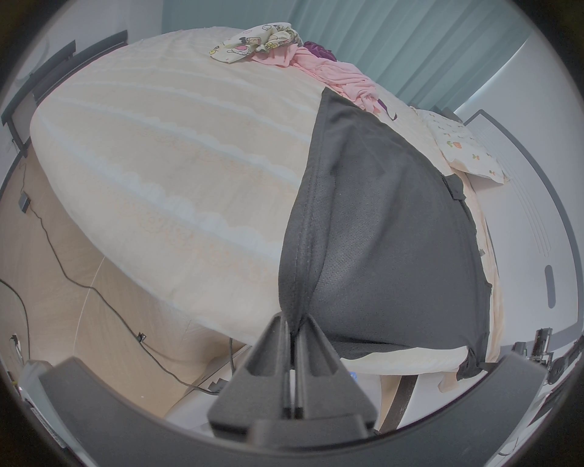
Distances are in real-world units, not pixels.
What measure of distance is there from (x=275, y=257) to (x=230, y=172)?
0.274 ft

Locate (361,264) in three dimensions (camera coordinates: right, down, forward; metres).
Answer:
(0.060, 0.026, 0.128)

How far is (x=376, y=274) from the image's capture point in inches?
5.19

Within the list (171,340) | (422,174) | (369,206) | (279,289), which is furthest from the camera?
(171,340)

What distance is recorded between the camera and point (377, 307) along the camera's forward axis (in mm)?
122

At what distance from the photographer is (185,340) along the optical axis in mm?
372

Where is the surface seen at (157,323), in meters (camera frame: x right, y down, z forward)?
(-0.406, 0.274, 0.348)

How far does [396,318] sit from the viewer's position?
125 mm

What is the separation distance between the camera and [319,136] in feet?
0.587

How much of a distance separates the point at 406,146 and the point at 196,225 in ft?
1.334

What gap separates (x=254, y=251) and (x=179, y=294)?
61 mm

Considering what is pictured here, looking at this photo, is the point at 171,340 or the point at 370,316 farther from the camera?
the point at 171,340

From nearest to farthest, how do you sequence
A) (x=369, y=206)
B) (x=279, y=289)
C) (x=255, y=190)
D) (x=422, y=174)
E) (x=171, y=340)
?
1. (x=279, y=289)
2. (x=255, y=190)
3. (x=369, y=206)
4. (x=422, y=174)
5. (x=171, y=340)

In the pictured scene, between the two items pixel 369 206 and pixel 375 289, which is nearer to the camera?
pixel 375 289

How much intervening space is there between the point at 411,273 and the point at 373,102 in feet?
1.357

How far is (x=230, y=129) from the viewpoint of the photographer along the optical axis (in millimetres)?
148

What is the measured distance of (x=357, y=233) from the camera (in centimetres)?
13.7

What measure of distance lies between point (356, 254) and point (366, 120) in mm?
279

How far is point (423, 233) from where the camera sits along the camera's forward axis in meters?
0.179

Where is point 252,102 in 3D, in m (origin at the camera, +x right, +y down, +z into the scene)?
(-0.055, -0.187, 0.180)

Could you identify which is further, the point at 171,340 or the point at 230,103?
the point at 171,340

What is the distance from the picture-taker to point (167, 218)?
9.9 cm

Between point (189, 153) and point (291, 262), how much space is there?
0.444ft
